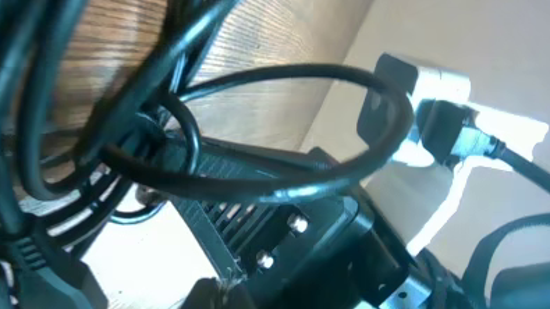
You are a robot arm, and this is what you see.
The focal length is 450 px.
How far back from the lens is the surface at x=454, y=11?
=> 0.879 m
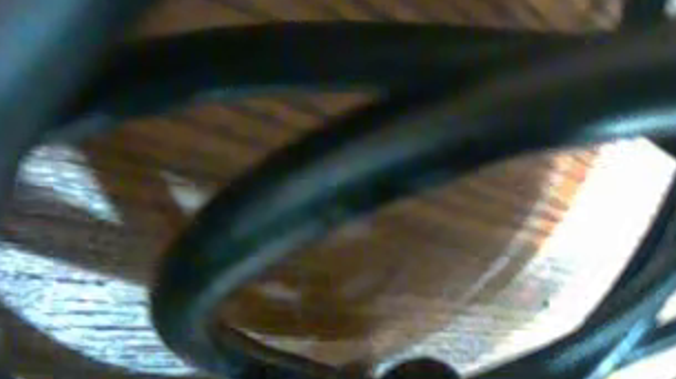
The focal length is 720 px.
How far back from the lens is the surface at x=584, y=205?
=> 0.127 m
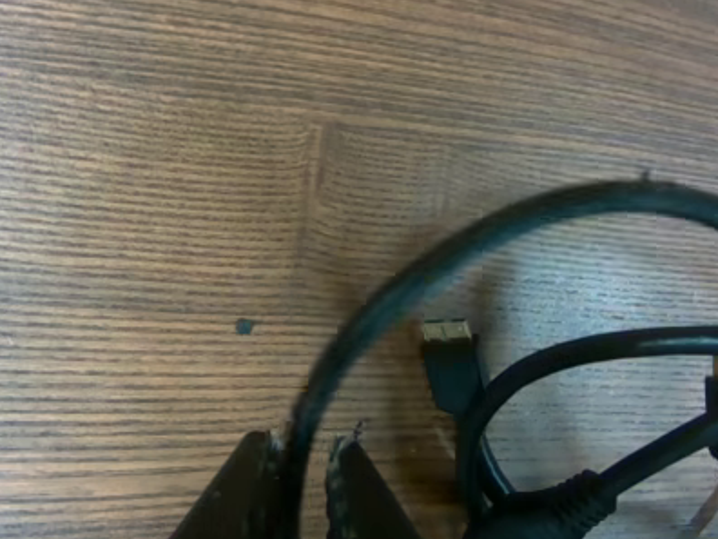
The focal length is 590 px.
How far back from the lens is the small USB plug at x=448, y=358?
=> 0.160 m
